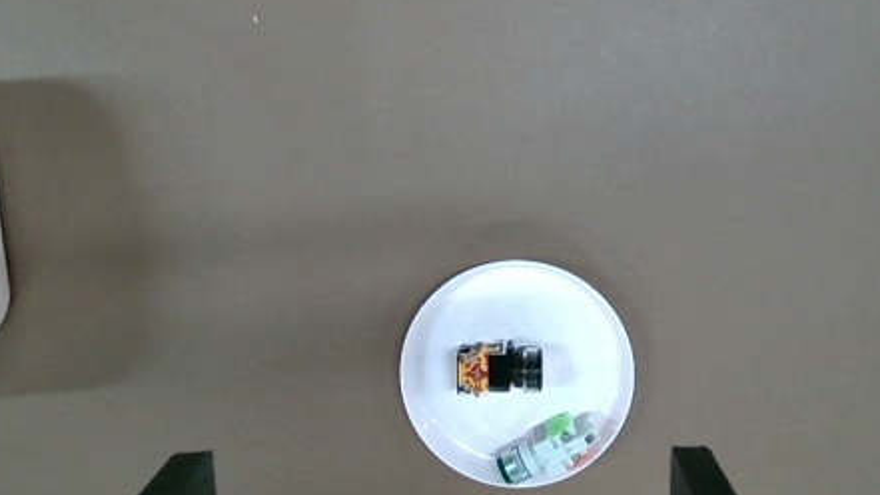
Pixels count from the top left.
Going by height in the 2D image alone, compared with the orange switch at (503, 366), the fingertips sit lower.
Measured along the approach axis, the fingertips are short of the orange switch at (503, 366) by 421 mm.
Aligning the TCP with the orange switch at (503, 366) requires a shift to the right.
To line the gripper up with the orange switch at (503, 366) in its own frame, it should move 23 mm to the right and 132 mm down.
